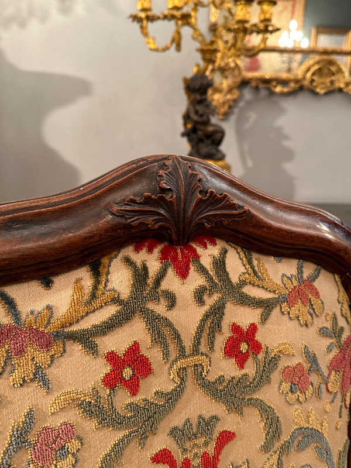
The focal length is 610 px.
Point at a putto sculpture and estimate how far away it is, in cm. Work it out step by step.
Pixel: (201, 121)
Endpoints: (195, 74), (207, 158)
Size in pixels = √((207 - 195)² + (158 - 74)²) = 85 px
Physical size ≈ 24.0 cm
Distance = focal length · physical size / size in pixels = 610 · 24.0 / 85 = 172.2 cm
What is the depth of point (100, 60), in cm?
199.6
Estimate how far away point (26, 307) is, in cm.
78.7
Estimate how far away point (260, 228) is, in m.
0.861
